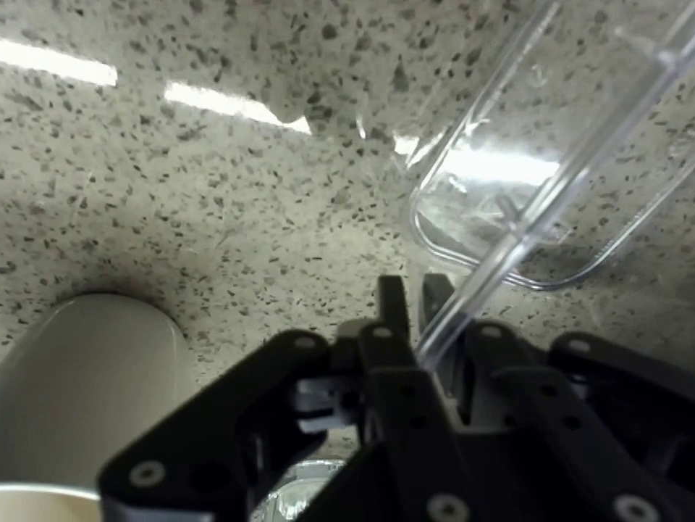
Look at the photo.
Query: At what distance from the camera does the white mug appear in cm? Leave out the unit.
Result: 17.4
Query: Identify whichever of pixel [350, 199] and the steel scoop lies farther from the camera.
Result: Steel scoop not found.
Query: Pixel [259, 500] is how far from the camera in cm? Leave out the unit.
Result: 9.0
